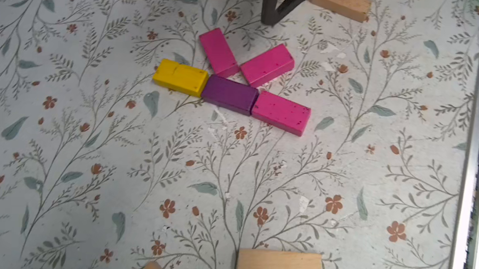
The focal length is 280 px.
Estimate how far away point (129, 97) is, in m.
0.333
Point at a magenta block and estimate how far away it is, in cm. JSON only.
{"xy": [287, 115], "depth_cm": 30.2}
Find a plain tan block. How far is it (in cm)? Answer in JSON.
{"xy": [271, 266], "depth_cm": 25.0}
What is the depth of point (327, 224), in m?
0.273
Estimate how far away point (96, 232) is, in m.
0.277
